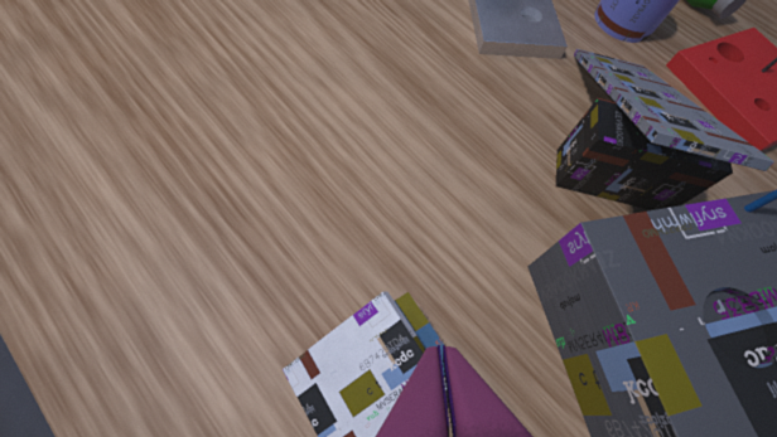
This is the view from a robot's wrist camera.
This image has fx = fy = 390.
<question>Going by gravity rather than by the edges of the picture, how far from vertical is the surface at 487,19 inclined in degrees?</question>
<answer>89</answer>
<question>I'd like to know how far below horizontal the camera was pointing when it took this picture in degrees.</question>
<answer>63</answer>
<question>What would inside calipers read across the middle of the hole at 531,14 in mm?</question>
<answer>24</answer>
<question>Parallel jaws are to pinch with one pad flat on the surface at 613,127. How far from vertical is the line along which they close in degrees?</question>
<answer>0</answer>
